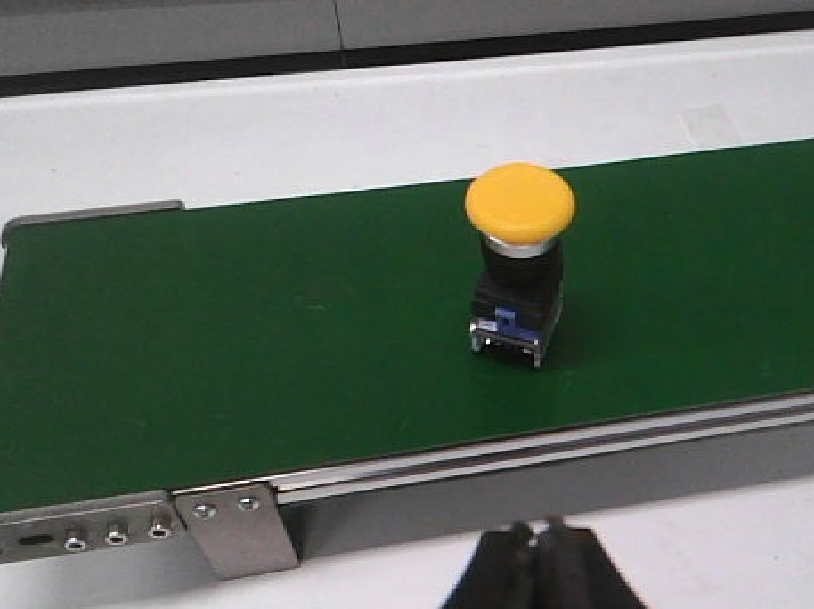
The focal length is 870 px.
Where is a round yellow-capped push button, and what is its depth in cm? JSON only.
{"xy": [520, 203], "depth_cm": 30.0}
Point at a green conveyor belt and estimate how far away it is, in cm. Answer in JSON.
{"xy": [175, 349], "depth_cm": 35.4}
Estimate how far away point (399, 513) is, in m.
0.390
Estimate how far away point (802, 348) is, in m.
0.362
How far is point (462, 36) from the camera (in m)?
0.594
